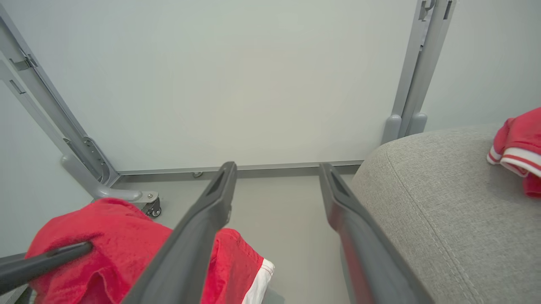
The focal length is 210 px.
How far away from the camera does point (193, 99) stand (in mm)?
570

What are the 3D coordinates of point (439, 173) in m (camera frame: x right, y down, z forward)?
(0.202, 0.026, 0.243)

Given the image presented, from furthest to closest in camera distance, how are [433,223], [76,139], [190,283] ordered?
[76,139] → [433,223] → [190,283]

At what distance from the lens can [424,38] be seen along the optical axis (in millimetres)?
452

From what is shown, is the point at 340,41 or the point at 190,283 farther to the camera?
the point at 340,41

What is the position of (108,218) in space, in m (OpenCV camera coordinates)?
(-0.159, 0.065, 0.199)

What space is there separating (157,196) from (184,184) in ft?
0.452

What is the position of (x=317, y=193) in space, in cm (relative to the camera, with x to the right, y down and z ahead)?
(15.3, 13.4, 67.0)

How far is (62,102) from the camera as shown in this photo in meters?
0.589

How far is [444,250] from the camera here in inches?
7.49

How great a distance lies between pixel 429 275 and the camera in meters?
0.190

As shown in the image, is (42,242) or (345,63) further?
(345,63)

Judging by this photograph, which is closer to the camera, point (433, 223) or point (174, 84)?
point (433, 223)

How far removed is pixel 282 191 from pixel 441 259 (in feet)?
1.717

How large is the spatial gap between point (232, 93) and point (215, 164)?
0.268 metres

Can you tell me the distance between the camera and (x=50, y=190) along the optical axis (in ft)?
1.709

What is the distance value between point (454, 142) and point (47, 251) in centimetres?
46.4

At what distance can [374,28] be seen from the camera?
44.5 cm

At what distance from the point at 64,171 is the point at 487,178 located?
88.8cm

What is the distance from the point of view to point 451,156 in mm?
256

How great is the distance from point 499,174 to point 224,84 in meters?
0.532

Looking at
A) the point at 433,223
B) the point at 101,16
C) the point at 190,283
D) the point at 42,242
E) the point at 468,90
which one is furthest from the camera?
the point at 468,90

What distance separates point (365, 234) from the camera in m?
0.068
